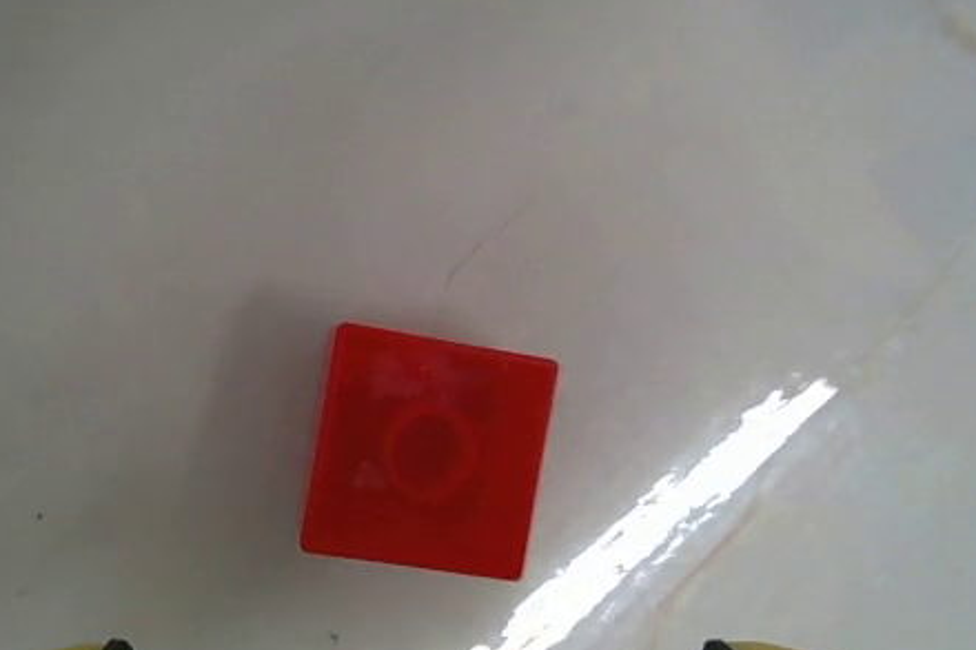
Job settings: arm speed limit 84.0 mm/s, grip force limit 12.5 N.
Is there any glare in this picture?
Yes, a bright white streak at lower right.
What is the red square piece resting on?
A shiny, pale surface with faint veins.
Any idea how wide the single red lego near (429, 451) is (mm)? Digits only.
32
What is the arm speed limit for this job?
84.0 mm/s
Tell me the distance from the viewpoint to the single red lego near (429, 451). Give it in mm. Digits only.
122
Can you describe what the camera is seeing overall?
A square red plastic piece with a round ring in its middle sits on a glossy, pale surface with faint veins. A bright streak of light reflects off the surface at the lower right. Small bits of something yellow and dark poke in at the bottom edge.
